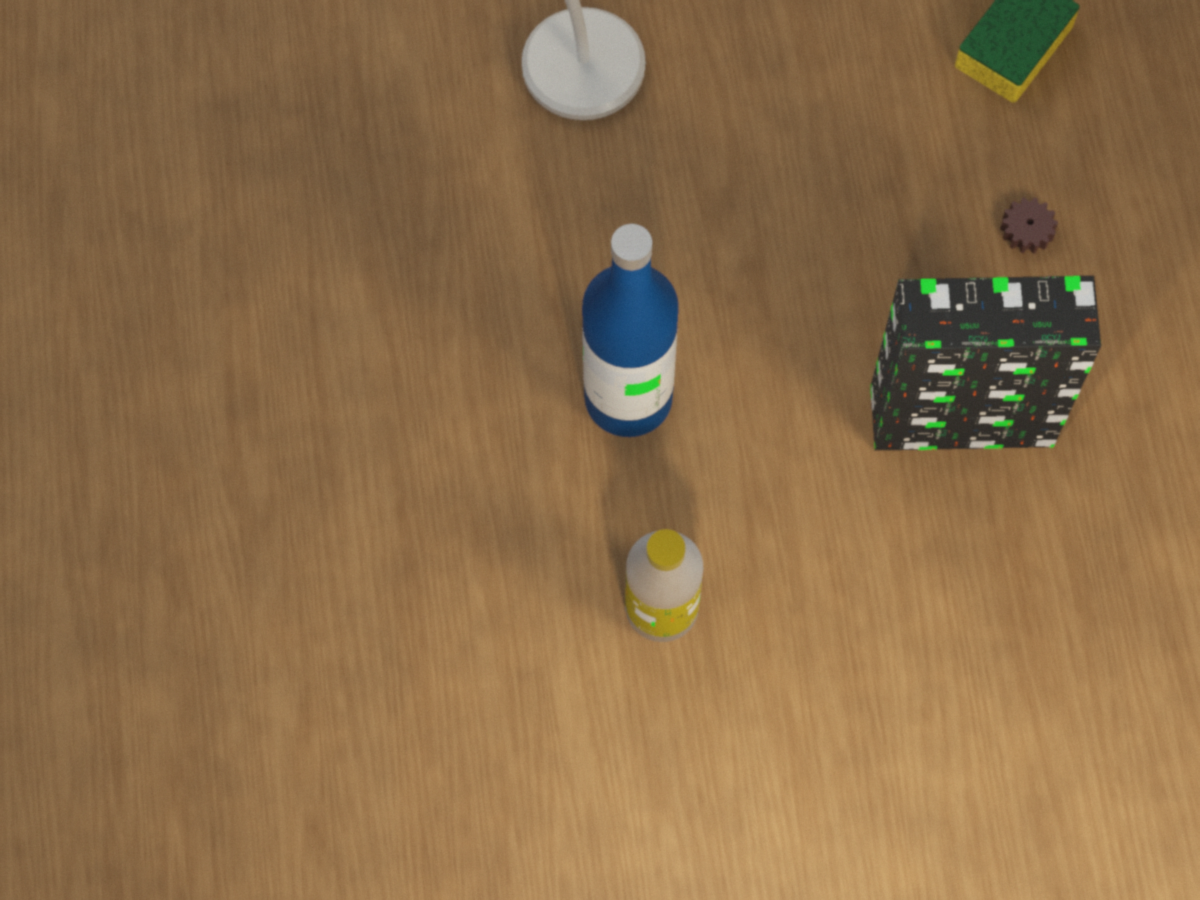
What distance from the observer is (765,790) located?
1967 mm

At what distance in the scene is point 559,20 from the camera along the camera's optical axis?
220.3 centimetres

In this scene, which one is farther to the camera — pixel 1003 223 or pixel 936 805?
pixel 1003 223

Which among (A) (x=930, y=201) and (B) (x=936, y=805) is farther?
(A) (x=930, y=201)

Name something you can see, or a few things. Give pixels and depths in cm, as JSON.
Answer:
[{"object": "box", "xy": [983, 361], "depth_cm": 189.4}]

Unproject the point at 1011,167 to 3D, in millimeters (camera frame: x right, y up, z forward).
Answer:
(366, 251, 2168)

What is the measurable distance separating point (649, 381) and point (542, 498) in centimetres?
15.7

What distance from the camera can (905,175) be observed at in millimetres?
2166

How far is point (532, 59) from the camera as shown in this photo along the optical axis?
2188mm

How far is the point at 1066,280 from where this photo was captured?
1889 millimetres

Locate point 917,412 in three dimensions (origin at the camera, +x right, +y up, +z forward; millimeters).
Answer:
(259, 31, 1991)

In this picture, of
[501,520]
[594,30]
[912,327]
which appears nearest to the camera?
[912,327]

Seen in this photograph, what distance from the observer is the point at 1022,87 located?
217.4 cm

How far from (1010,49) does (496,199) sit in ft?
1.562

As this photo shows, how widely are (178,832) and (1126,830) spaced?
760mm

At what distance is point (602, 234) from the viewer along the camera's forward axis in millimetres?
2146

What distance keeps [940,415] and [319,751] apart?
576 millimetres

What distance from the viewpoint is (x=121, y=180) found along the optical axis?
2.166 m
